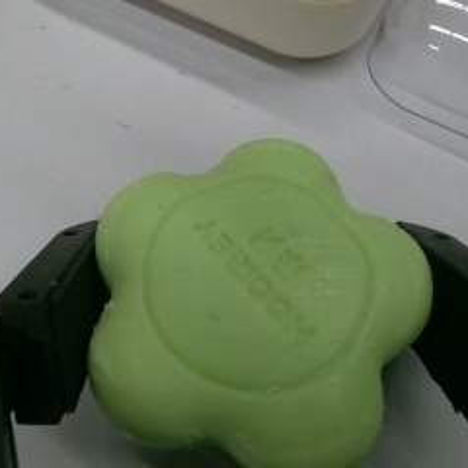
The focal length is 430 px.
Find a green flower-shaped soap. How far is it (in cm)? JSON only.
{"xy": [268, 283], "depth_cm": 6.2}
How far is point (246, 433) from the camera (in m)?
0.057
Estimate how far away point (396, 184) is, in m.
0.120
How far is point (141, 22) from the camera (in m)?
0.148
